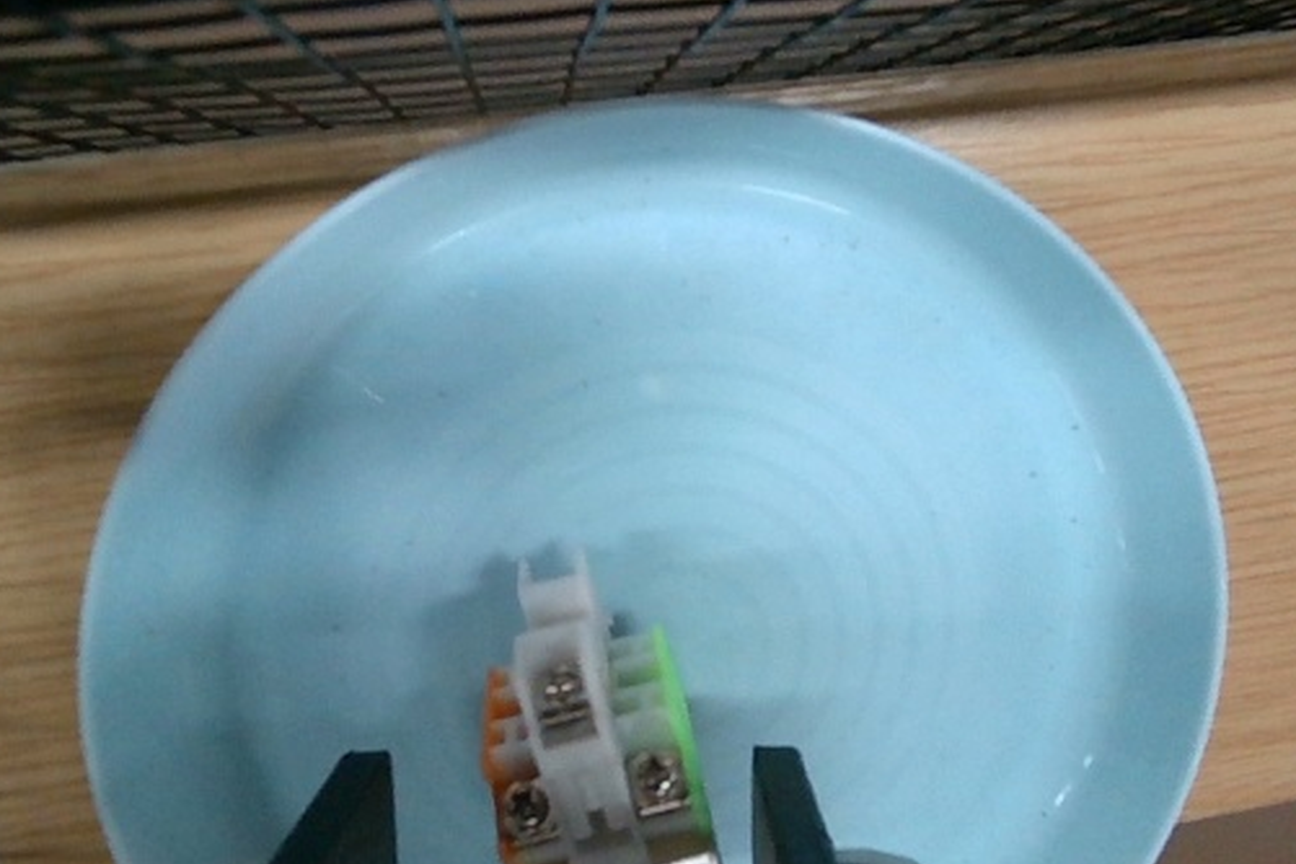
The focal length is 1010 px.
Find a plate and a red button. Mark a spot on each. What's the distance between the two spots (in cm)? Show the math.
Plate: pixel (836, 410), depth ~ 17.1 cm
Red button: pixel (591, 787), depth ~ 14.5 cm
Difference across the image ~ 6.8 cm
Depth difference = 17.1 - 14.5 = 2.6 cm
Straight-line distance = sqrt(difference across the image**2 + depth difference**2) = sqrt(6.8**2 + 2.6**2) = 7.3 cm
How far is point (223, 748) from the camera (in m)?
0.16
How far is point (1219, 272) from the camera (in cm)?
17.9
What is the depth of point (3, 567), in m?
0.16
